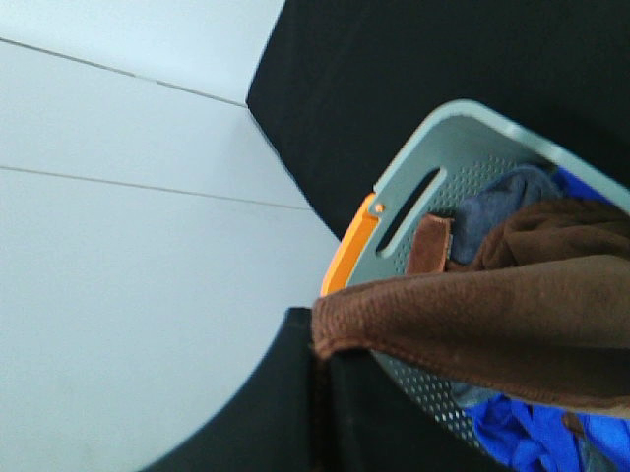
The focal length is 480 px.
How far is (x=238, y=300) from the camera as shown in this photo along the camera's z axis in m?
0.588

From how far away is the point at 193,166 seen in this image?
78.8cm

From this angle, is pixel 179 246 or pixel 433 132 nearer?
pixel 433 132

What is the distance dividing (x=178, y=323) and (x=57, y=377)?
0.423 feet

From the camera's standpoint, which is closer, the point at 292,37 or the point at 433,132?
the point at 433,132

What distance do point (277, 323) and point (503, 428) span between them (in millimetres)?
264

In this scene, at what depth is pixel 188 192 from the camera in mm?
723

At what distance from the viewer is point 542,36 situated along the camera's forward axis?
54.7 cm

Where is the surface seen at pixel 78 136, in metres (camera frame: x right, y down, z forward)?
(-0.339, -0.113, 0.707)

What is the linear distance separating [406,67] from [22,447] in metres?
0.630

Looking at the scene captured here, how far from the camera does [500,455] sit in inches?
18.16

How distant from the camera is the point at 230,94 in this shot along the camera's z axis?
1.065 meters

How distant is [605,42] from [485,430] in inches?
15.83

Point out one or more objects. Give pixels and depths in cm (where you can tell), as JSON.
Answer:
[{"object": "towel", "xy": [493, 316]}, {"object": "orange handle", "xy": [350, 250], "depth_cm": 48.6}]

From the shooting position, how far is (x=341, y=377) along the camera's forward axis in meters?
0.085

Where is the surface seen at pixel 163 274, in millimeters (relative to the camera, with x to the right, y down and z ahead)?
(-173, 70, 565)

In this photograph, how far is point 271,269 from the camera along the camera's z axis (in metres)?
0.665

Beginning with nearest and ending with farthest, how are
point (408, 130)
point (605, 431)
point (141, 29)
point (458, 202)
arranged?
point (605, 431), point (458, 202), point (408, 130), point (141, 29)
